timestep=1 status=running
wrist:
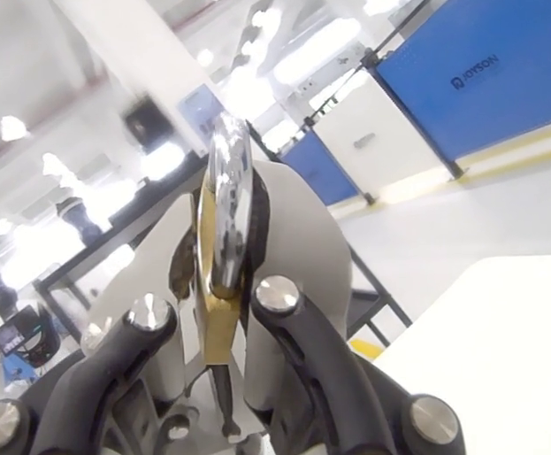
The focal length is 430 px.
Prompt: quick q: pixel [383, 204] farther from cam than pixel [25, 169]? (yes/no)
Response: no

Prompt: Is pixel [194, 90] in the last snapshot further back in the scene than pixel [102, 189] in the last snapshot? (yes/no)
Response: no

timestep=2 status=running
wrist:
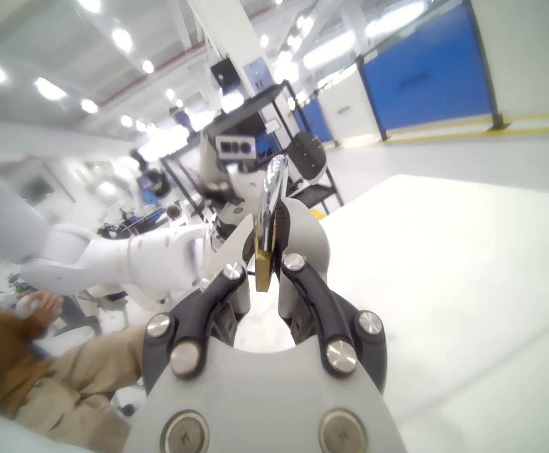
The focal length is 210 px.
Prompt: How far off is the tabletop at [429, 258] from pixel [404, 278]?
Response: ~5 centimeters

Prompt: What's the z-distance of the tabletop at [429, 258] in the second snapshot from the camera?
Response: ~31 centimeters

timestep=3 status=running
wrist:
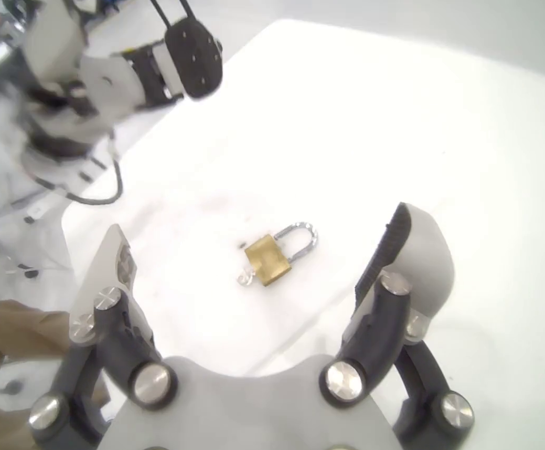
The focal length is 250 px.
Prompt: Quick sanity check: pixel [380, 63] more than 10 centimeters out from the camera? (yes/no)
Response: yes

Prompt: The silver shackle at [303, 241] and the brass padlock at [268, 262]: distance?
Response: ~4 centimeters

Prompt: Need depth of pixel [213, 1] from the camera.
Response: ~234 centimeters

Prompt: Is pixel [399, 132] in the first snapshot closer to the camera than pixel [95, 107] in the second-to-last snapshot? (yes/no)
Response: yes

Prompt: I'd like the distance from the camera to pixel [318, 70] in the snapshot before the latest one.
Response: ~514 centimeters

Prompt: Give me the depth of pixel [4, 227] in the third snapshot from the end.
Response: ~629 centimeters

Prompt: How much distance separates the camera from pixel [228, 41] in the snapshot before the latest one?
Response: ~279 centimeters

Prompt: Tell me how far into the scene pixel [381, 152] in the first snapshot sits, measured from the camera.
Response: ~382 centimeters

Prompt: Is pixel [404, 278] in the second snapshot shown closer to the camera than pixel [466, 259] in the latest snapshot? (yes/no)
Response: no

